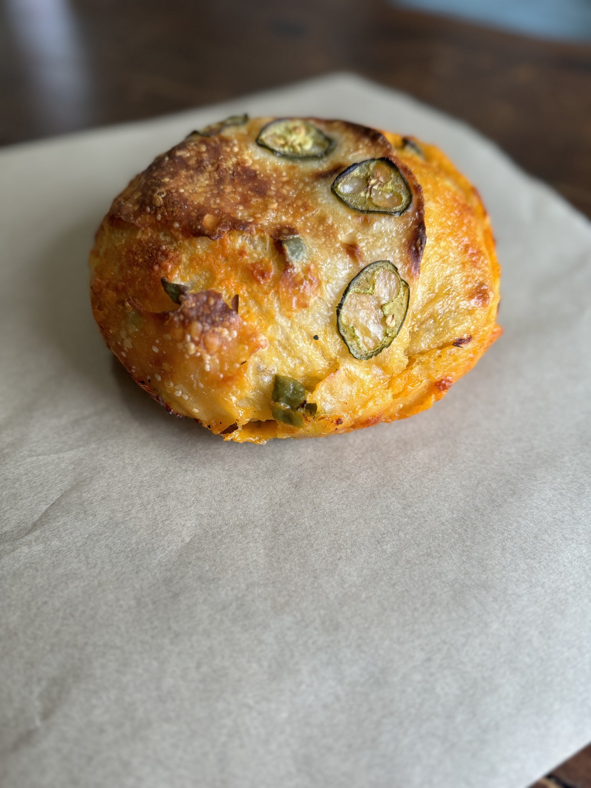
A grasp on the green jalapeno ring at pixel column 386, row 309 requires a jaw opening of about 1.7 cm.
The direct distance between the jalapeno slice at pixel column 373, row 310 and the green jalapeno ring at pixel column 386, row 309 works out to 0.3 cm.
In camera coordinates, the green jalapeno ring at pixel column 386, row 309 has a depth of 24.9 cm.
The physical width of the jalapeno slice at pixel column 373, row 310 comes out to 1.7 cm.
